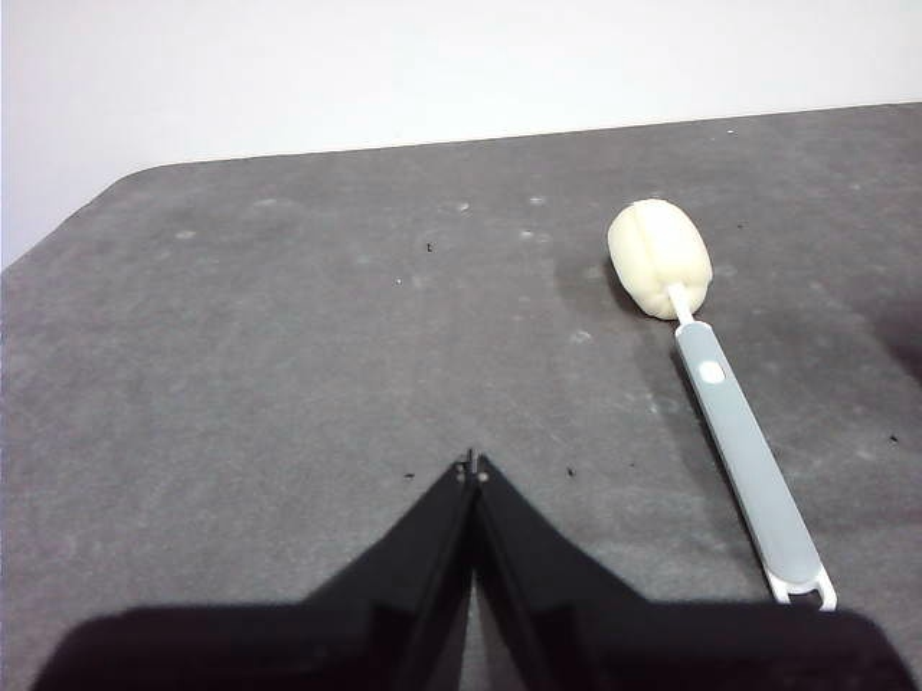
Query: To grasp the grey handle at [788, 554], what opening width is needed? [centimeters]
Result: 1.9 cm
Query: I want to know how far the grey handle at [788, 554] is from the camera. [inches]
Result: 9.2 in
